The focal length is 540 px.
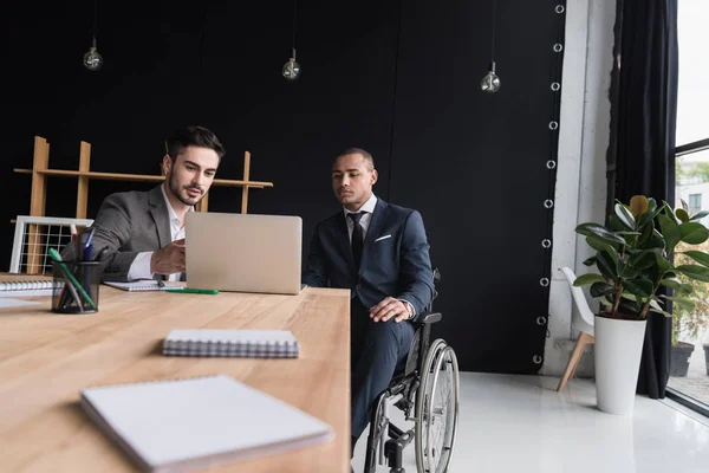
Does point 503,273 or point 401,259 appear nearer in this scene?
point 401,259

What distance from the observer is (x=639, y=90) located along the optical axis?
398cm

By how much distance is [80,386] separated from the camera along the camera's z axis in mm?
602

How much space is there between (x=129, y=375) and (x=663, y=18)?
440 centimetres

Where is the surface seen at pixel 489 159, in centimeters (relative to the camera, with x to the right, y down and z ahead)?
(109, -62, 436)

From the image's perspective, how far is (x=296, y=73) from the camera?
12.5ft

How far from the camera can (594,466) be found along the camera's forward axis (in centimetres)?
251

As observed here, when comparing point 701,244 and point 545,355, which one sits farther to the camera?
point 545,355

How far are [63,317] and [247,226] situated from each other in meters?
0.64

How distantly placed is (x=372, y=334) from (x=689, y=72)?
11.1 ft

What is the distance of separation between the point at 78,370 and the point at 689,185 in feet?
13.6

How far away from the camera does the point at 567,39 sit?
4.40m

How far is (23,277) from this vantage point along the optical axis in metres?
1.74

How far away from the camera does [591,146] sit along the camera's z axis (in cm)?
442

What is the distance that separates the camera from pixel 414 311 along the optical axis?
6.98 feet

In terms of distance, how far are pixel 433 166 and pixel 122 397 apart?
4.00m

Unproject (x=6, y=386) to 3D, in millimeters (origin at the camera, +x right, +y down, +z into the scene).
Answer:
(-376, 162, 588)

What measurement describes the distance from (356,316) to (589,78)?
3.23 m

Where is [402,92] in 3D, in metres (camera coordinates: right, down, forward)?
(0.38, -1.15, 4.37)

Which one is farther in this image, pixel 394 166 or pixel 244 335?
pixel 394 166

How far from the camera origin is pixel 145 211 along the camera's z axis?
2229 mm

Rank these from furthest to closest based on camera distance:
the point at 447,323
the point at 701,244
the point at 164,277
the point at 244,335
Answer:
the point at 447,323 > the point at 701,244 > the point at 164,277 > the point at 244,335

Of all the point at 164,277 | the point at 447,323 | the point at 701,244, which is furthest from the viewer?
the point at 447,323
